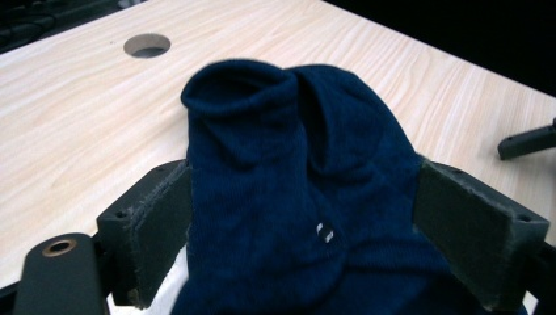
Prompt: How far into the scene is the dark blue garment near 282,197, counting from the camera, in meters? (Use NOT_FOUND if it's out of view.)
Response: About 0.191 meters.

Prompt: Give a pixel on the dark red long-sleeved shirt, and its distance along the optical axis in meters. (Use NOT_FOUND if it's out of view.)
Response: NOT_FOUND

